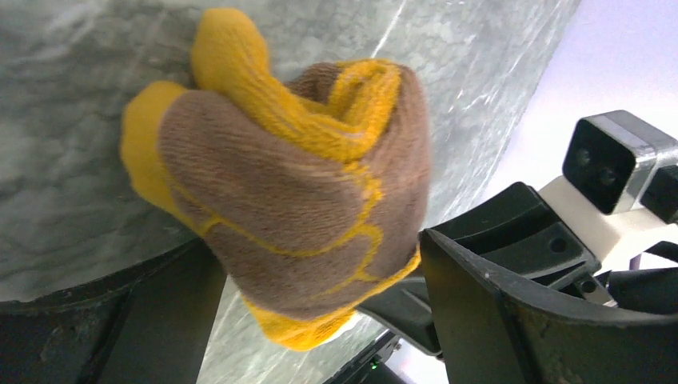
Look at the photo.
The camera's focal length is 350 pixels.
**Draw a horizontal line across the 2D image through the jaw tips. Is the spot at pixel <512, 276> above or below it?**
The spot at pixel <512, 276> appears below the jaw tips in the 2D image.

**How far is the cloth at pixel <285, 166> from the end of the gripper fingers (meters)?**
Measured at the fingertips, my distance to the cloth at pixel <285, 166> is 0.073 meters.

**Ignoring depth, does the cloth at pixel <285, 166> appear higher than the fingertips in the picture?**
Yes.

